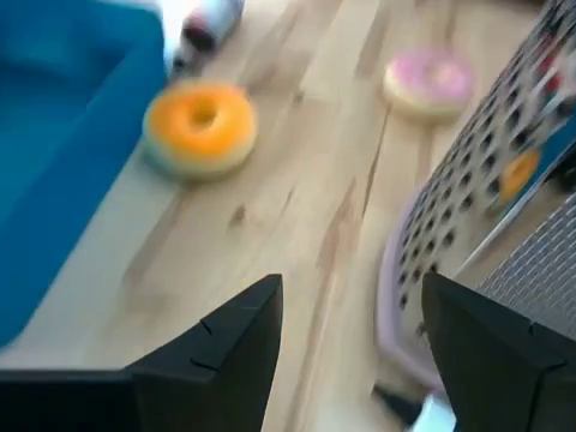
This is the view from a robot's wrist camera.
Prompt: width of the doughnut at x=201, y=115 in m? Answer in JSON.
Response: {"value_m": 0.076}

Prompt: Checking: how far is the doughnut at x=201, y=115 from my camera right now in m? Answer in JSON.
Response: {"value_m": 0.287}

